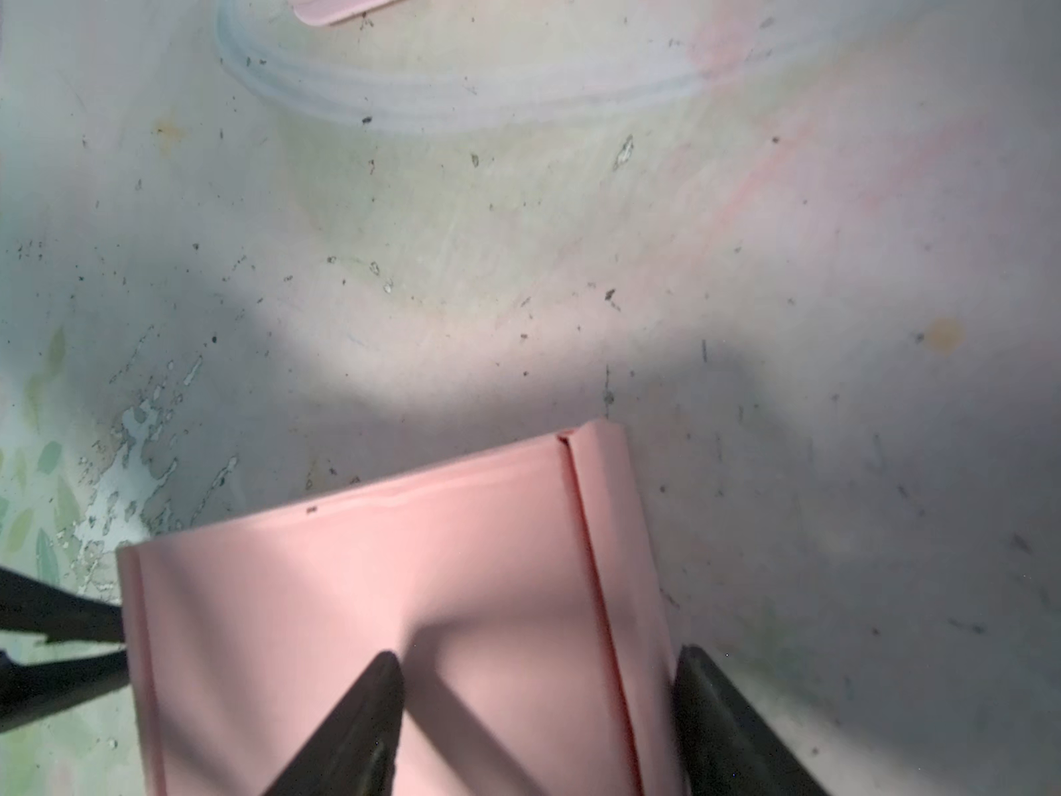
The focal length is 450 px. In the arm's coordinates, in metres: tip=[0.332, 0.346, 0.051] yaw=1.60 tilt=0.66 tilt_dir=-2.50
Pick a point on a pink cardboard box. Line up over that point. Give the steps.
Pink cardboard box: at (479, 565)
Spot straight below the gripper: (527, 673)
Error right in the picture ≈ -0.008 m
Error up in the picture ≈ 0.021 m
Picture right, in the arm's axes = (cos(yaw), sin(yaw)) = (cos(1.60), sin(1.60)) = (-0.029, 1.000)
Picture up, in the arm's axes = (-sin(yaw), cos(yaw)) = (-1.000, -0.029)
Move = error right × picture right + error up × picture up = -0.008 × (-0.029, 1.000) + 0.021 × (-1.000, -0.029) = (-0.021, -0.009) m
New position = tip + move = (0.332, 0.346) + (-0.021, -0.009) = (0.311, 0.337) m
Distance to move = √((-0.021)² + (-0.009)²) = 0.023 m
Lined up to begin with (within 0.02 m)? 0.023 ≥ 0.02, so no
